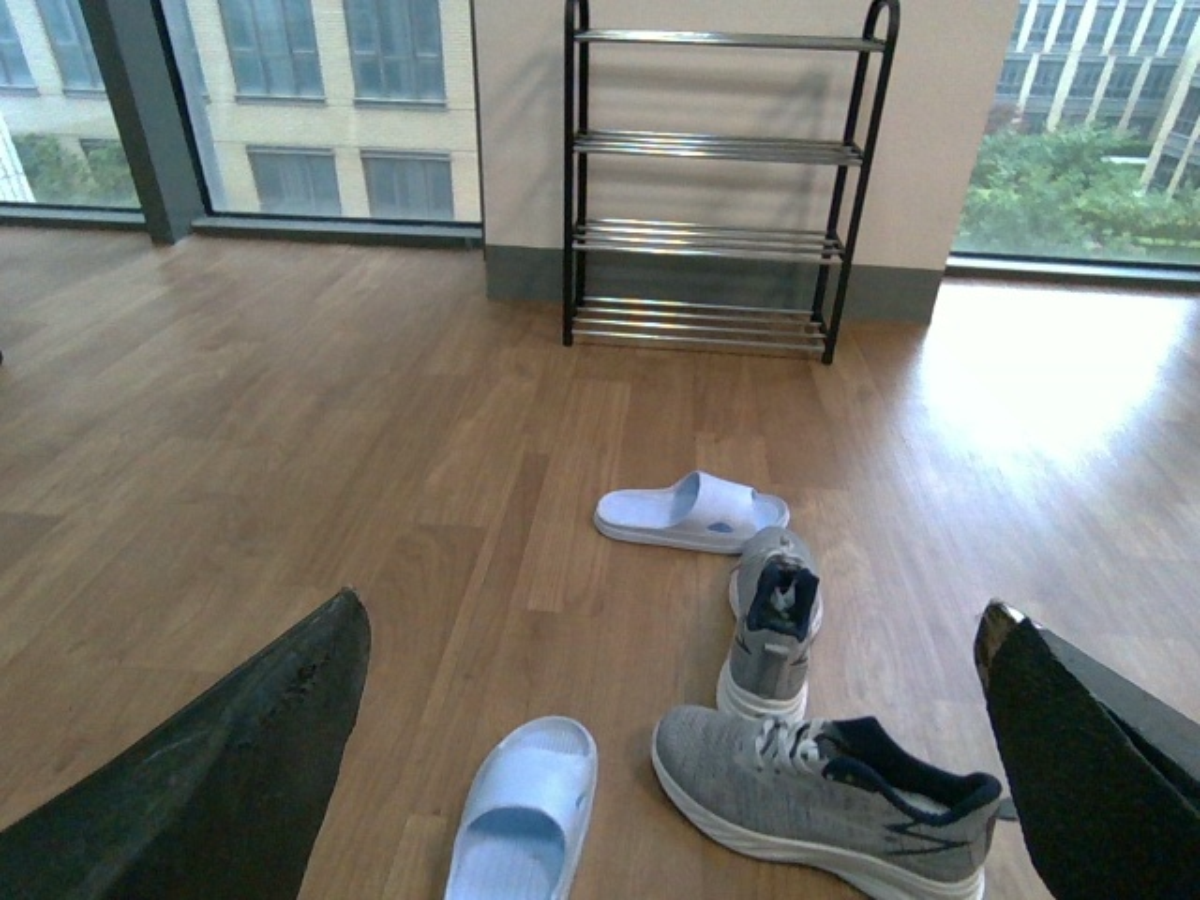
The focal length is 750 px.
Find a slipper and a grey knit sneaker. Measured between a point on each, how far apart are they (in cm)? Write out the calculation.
Slipper: pixel (527, 814), depth ≈ 56.5 cm
Grey knit sneaker: pixel (827, 795), depth ≈ 55.7 cm
Offset in the image plane ≈ 22.6 cm
Depth offset = 56.5 - 55.7 = 0.8 cm
Straight-line distance = sqrt(offset in the image plane^2 + depth offset^2) = sqrt(22.6^2 + 0.8^2) = 22.6 cm
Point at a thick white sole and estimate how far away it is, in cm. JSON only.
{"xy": [726, 835], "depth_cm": 57.5}
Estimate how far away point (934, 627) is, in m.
0.814
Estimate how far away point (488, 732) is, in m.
0.695
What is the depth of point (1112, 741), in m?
0.077
